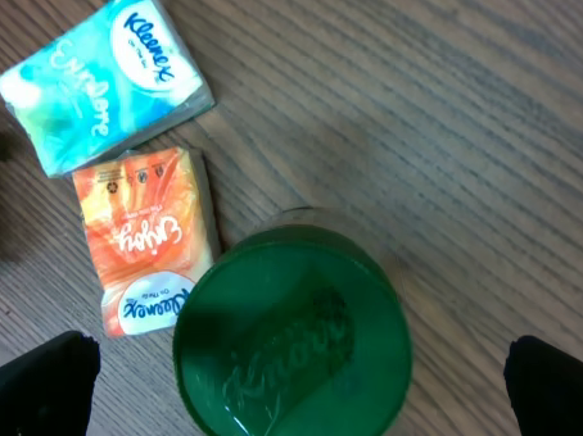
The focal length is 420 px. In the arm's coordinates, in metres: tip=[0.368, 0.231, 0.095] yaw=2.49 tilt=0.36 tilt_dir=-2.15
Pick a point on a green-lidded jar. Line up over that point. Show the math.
Green-lidded jar: at (294, 354)
Spot straight below the gripper: (311, 327)
Gap right in the picture: about -0.005 m
Gap up in the picture: about -0.009 m
Picture right, in the arm's axes = (cos(yaw), sin(yaw)) = (cos(2.49), sin(2.49)) = (-0.795, 0.606)
Picture up, in the arm's axes = (-sin(yaw), cos(yaw)) = (-0.606, -0.795)
Move = gap right * picture right + gap up * picture up = -0.005 * (-0.795, 0.606) + (-0.009) * (-0.606, -0.795) = (0.009, 0.004) m
Target = tip + move = (0.368, 0.231) + (0.009, 0.004) = (0.377, 0.235) m
Length of the move = sqrt(0.009^2 + 0.004^2) = 0.010 m
Lined up before the move (within 0.02 m)? 0.010 < 0.02, so yes
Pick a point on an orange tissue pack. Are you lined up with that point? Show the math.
Orange tissue pack: at (143, 192)
Spot straight below the gripper: (311, 327)
Gap right in the picture: about -0.072 m
Gap up in the picture: about 0.033 m
Picture right, in the arm's axes = (cos(yaw), sin(yaw)) = (cos(2.49), sin(2.49)) = (-0.795, 0.606)
Picture up, in the arm's axes = (-sin(yaw), cos(yaw)) = (-0.606, -0.795)
Move = gap right * picture right + gap up * picture up = -0.072 * (-0.795, 0.606) + 0.033 * (-0.606, -0.795) = (0.037, -0.070) m
Target = tip + move = (0.368, 0.231) + (0.037, -0.070) = (0.405, 0.161) m
Length of the move = sqrt(0.037^2 + (-0.070)^2) = 0.079 m
Lined up (within 0.02 m)? 0.079 >= 0.02, so no
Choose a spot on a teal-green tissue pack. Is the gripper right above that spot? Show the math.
Teal-green tissue pack: at (109, 85)
Spot straight below the gripper: (311, 327)
Gap right in the picture: about -0.084 m
Gap up in the picture: about 0.077 m
Picture right, in the arm's axes = (cos(yaw), sin(yaw)) = (cos(2.49), sin(2.49)) = (-0.795, 0.606)
Picture up, in the arm's axes = (-sin(yaw), cos(yaw)) = (-0.606, -0.795)
Move = gap right * picture right + gap up * picture up = -0.084 * (-0.795, 0.606) + 0.077 * (-0.606, -0.795) = (0.020, -0.112) m
Target = tip + move = (0.368, 0.231) + (0.020, -0.112) = (0.388, 0.119) m
Length of the move = sqrt(0.020^2 + (-0.112)^2) = 0.114 m
Lined up (within 0.02 m)? 0.114 >= 0.02, so no
